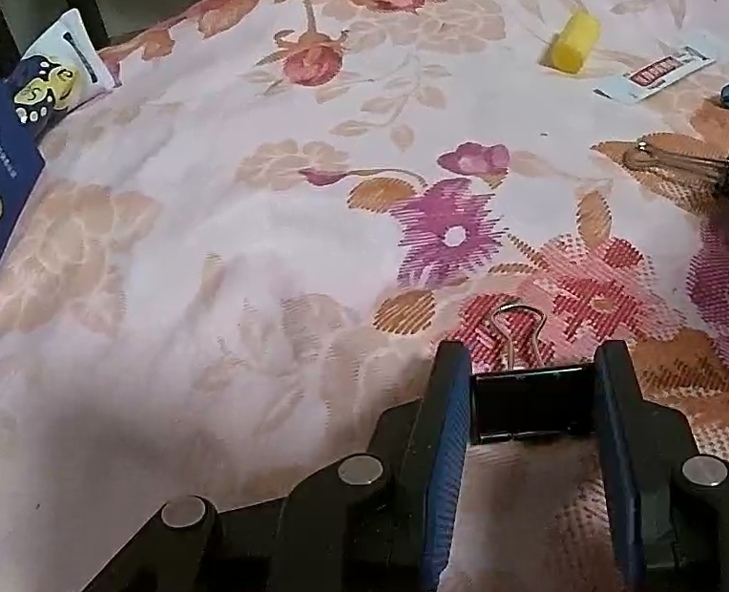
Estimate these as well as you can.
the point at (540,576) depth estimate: 104 millimetres
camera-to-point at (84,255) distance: 166 millimetres
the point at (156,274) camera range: 158 millimetres
